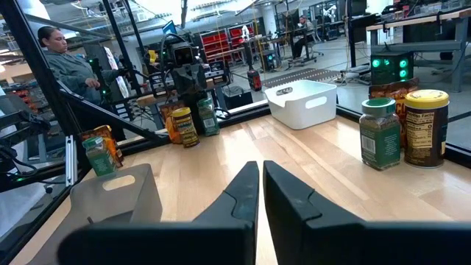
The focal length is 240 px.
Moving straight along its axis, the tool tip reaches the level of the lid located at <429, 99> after 22.4 cm.
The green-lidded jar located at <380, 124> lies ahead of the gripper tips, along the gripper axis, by 23.7 cm.
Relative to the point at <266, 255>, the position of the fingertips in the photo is higher.
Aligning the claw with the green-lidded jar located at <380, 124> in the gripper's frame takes 20.4 cm to the right and 5.9 cm down.
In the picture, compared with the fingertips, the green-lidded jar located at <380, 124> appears higher.
